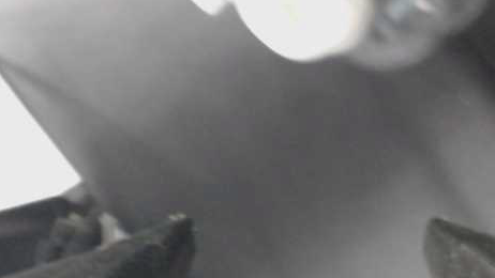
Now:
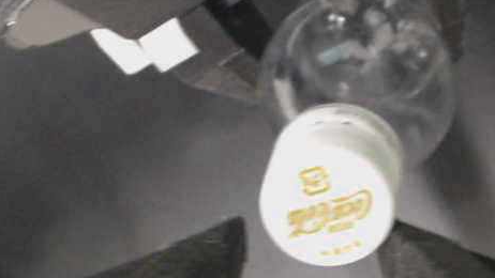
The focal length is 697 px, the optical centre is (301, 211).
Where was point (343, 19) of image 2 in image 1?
out of view
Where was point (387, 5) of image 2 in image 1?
out of view
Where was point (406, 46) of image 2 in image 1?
out of view
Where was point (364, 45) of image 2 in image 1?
out of view
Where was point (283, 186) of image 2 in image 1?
out of view
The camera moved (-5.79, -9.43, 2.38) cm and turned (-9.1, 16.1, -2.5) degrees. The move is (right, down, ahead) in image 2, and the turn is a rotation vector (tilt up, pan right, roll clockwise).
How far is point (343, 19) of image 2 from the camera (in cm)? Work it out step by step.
Same point in image 1: out of view, so can't triangulate
Depth by eye: about 21.2 cm
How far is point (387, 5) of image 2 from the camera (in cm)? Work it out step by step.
Same point in image 1: out of view, so can't triangulate
Depth by eye: about 21.6 cm
